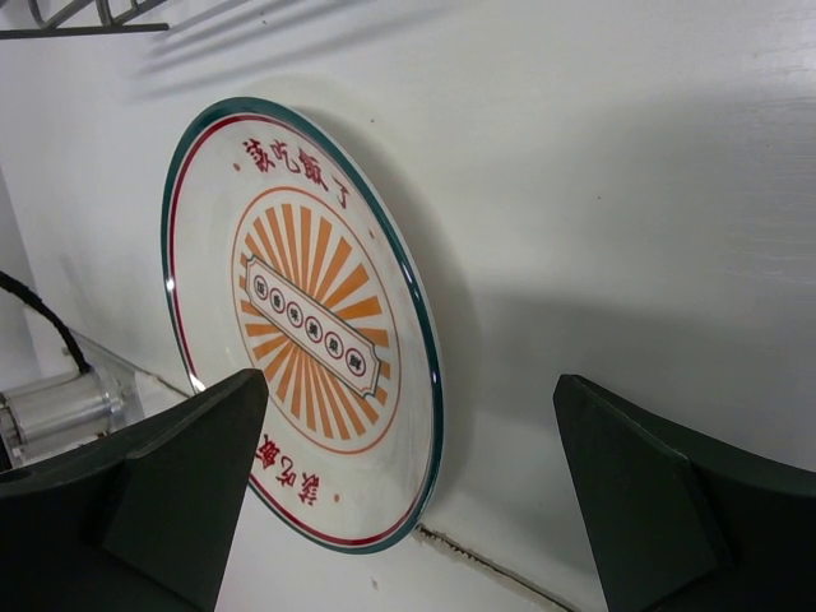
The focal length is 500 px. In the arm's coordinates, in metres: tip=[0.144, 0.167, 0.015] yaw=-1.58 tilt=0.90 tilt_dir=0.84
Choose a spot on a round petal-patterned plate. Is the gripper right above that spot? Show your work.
Round petal-patterned plate: pixel (293, 281)
Going straight down, the gripper lands at: (431, 373)
Offset right in the image ≈ -0.095 m
Offset up in the image ≈ 0.010 m
Image right, in the arm's axes = (cos(yaw), sin(yaw)) = (cos(-1.58), sin(-1.58)) = (-0.009, -1.000)
Image up, in the arm's axes = (-sin(yaw), cos(yaw)) = (1.000, -0.009)
Move = offset right × image right + offset up × image up = -0.095 × (-0.009, -1.000) + 0.010 × (1.000, -0.009) = (0.011, 0.095) m
Goal = tip + move = (0.144, 0.167) + (0.011, 0.095) = (0.155, 0.262) m
Distance to move = √(0.011² + 0.095²) = 0.096 m
Lined up (within 0.02 m)? 0.096 ≥ 0.02, so no
